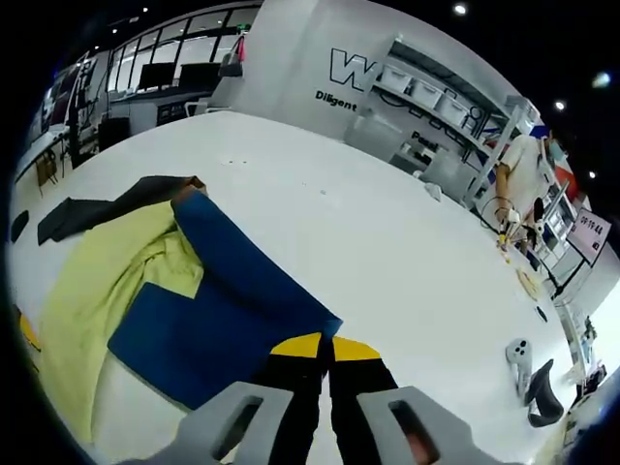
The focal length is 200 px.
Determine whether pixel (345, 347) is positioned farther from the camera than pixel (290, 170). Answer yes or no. no
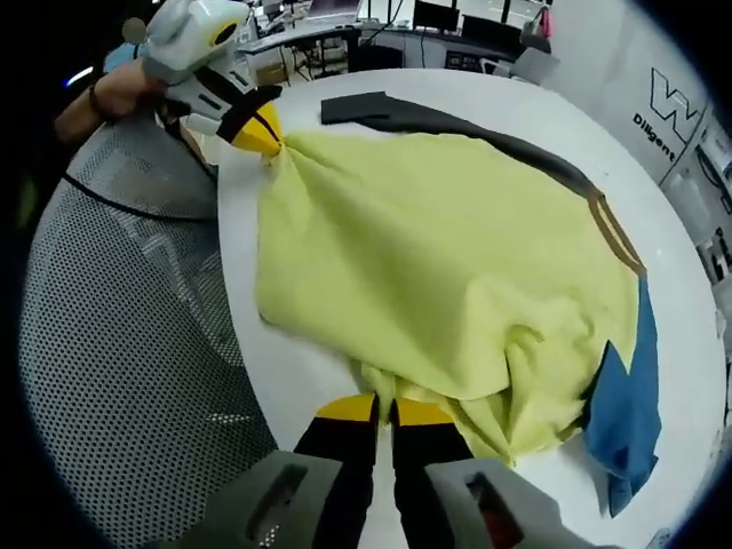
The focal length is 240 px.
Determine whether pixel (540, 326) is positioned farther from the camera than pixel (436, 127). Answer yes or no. no
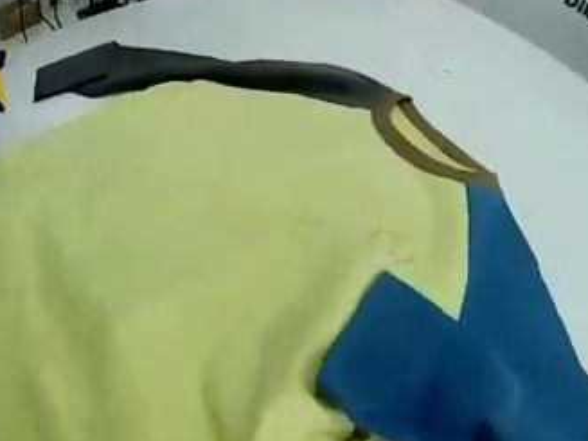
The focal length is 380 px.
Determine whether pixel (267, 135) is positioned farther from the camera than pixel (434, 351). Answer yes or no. yes
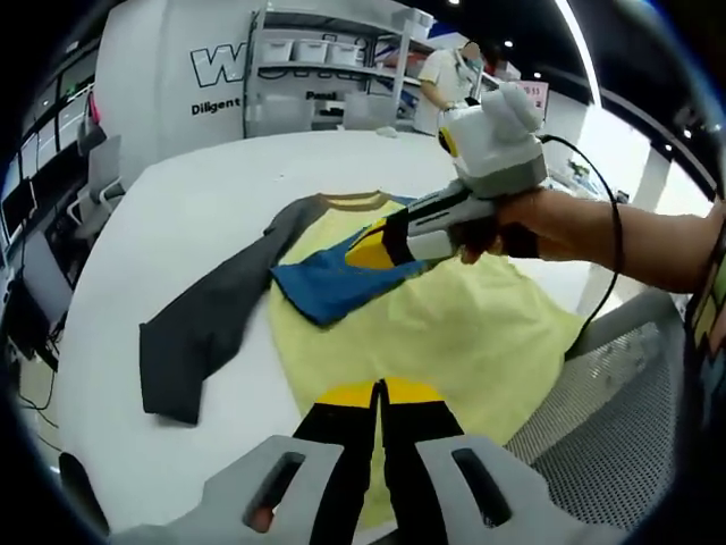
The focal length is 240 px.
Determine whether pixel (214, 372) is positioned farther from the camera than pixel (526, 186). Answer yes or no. yes
